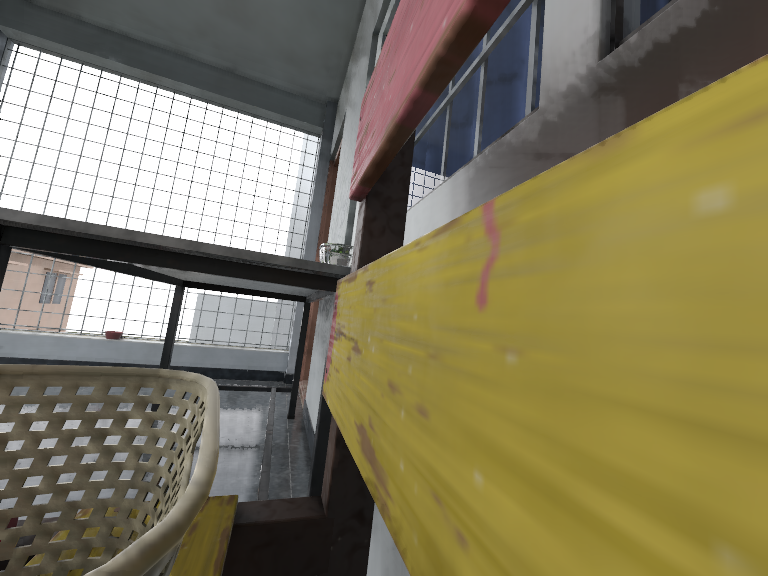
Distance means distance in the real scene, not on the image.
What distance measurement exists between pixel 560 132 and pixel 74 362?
10.254ft

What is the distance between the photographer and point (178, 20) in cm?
220.3

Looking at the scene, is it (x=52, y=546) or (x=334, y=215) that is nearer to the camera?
(x=52, y=546)

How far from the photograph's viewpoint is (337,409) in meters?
0.297

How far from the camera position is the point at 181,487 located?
0.170m

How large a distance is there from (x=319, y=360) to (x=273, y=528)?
3.939 ft

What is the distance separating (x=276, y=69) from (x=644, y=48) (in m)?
3.100

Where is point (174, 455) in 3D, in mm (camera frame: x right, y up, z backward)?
(-167, -134, -232)

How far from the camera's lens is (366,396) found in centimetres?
21.6

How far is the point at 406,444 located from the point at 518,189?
0.126m

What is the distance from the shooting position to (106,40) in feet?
7.671

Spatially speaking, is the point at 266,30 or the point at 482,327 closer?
the point at 482,327

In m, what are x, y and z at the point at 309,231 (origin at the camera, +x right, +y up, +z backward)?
(-0.689, 0.522, -2.691)

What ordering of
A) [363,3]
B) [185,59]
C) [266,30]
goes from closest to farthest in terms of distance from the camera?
[363,3]
[266,30]
[185,59]

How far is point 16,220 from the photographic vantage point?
51.6 centimetres

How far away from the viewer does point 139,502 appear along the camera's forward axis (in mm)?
227

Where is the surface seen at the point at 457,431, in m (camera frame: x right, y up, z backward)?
(0.027, -0.054, -0.109)

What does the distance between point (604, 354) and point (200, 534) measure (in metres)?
0.394

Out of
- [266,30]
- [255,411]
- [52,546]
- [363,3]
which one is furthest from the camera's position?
[266,30]

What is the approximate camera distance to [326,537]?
0.363m

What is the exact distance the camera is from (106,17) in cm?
224.6

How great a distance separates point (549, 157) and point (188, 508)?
0.391 m

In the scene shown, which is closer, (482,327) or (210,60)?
(482,327)
